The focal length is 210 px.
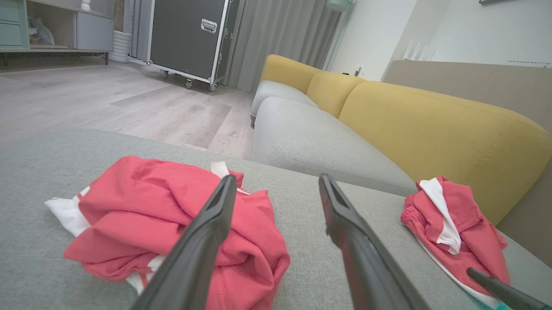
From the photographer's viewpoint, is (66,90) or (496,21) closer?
(496,21)

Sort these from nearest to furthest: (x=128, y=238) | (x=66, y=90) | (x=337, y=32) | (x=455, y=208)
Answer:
1. (x=128, y=238)
2. (x=455, y=208)
3. (x=66, y=90)
4. (x=337, y=32)

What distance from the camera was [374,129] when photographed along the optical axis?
1.171m

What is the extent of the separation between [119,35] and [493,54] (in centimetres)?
338.1

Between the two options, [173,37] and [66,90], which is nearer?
[66,90]

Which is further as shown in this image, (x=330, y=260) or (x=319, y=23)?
(x=319, y=23)

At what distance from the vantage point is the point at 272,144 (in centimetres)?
71.9

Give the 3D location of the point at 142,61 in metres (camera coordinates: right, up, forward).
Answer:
(-1.915, 1.492, 2.965)

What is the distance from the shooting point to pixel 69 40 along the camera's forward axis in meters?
1.716

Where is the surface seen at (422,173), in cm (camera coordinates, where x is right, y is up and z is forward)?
(55.8, -3.4, 79.4)

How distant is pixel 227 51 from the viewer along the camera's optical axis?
9.018 ft

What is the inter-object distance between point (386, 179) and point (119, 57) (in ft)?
10.376

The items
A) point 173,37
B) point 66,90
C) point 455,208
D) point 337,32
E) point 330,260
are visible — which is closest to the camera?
point 330,260

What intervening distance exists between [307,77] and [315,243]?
104.94 inches

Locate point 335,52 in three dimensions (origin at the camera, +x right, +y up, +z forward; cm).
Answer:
(84.2, 160.8, 297.9)

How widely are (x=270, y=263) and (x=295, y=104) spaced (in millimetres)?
1292

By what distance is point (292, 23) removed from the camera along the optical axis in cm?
307.6

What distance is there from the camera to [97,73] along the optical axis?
1866mm

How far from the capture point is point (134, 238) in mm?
140

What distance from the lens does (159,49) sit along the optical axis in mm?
2139

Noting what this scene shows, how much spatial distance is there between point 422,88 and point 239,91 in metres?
2.489

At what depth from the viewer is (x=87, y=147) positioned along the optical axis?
0.997ft

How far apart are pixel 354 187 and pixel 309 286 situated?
28.4 centimetres
